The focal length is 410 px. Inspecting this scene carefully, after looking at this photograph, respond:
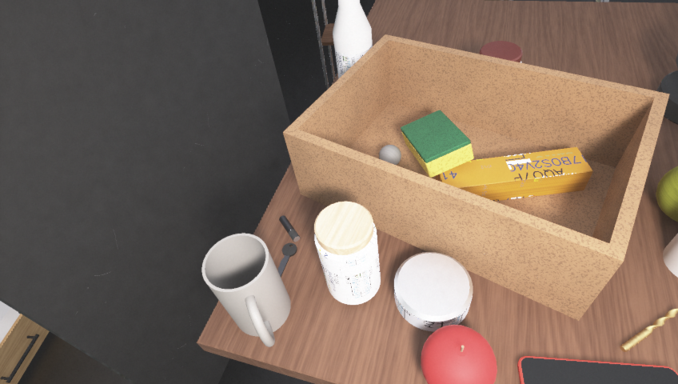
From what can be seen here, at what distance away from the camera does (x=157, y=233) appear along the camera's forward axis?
87.4cm

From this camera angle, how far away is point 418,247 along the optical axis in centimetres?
52.0

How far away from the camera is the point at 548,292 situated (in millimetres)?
434

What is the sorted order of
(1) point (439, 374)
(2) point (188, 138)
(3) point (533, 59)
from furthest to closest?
(2) point (188, 138), (3) point (533, 59), (1) point (439, 374)

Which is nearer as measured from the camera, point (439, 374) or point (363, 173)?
point (439, 374)

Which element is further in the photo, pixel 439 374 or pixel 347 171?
pixel 347 171

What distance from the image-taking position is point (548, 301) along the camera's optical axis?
0.444m

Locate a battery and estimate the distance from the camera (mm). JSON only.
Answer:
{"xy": [289, 228], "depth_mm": 553}

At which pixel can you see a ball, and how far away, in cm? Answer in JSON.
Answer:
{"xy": [390, 154], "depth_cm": 59.2}

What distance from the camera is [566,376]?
1.300 ft

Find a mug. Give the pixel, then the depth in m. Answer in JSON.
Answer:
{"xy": [238, 270], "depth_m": 0.473}

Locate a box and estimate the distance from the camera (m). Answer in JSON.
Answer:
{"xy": [521, 174], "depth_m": 0.526}

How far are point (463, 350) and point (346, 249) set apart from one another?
5.48 inches

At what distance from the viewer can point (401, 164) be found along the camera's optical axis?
0.617 metres

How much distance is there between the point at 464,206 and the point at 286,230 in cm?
24.5

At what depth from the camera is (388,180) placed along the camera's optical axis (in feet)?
1.507

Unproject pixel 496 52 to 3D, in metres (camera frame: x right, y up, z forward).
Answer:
(0.229, 0.203, 0.593)

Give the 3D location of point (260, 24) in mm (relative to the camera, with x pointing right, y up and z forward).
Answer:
(-221, 469, 1145)

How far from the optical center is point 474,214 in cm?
41.6

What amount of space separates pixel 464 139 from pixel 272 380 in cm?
99.2

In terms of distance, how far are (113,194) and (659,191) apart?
0.837m
